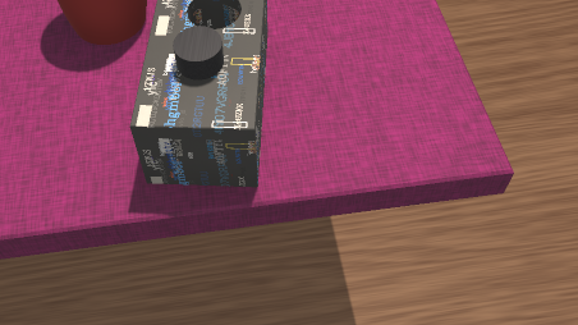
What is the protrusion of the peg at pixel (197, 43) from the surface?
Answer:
Approx. 1.7 centimetres.
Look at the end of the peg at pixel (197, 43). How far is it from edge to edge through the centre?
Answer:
Approx. 3.1 centimetres.
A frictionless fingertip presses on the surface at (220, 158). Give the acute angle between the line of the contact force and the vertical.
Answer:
Approx. 90 degrees.
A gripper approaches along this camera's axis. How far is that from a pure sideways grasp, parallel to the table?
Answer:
Approx. 56 degrees.
